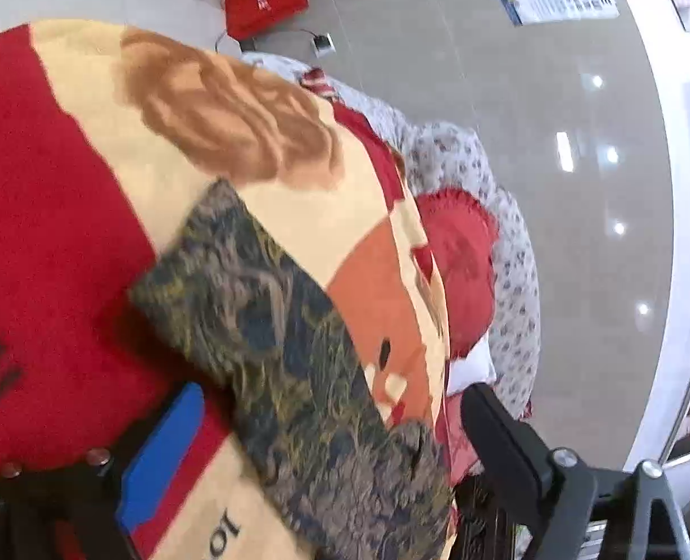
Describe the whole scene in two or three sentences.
A dark patterned piece of fabric lies on a red, cream and orange blanket, with black gripper fingers reaching in from the bottom edge. Beyond the blanket are a red cushion and white fabric with a small print. A shiny, light-coloured tiled floor reflects several lights in the background.
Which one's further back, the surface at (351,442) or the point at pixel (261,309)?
the surface at (351,442)
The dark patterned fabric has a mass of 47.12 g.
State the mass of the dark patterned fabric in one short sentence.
The dark patterned fabric has a mass of 47.12 g.
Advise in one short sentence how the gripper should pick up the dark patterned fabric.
Pinch a raised fold of the fabric gently and lift it slowly, without catching the blanket underneath.
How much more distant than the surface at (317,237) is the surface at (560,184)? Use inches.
33.7 inches
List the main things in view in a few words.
Dark patterned fabric, colourful blanket, red cushion, white printed fabric, tiled floor, gripper fingers.
